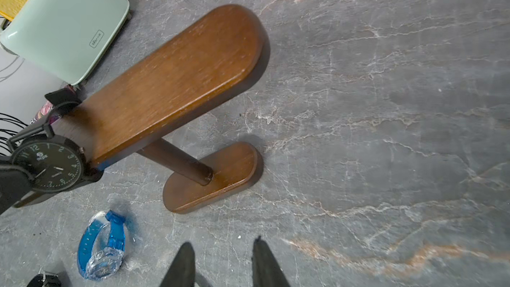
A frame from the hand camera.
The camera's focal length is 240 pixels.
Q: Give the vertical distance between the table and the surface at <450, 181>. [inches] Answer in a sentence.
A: It's 0.0 in up.
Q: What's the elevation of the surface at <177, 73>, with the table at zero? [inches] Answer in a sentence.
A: Its height is 6.1 in.
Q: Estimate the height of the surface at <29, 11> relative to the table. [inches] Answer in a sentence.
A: Its height is 6.1 in.
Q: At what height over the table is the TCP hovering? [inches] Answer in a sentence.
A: The drop is 5.7 in.
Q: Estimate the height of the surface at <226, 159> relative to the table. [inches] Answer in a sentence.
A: It's 0.7 in up.
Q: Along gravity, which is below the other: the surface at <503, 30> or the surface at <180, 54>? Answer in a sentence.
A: The surface at <503, 30> is lower.
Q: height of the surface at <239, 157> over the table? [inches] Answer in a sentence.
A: Its height is 0.7 in.
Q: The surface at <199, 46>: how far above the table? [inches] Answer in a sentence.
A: It's 6.1 in up.
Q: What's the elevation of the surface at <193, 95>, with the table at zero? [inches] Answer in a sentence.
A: Its height is 6.0 in.
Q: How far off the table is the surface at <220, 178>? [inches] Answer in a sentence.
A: It's 0.7 in up.
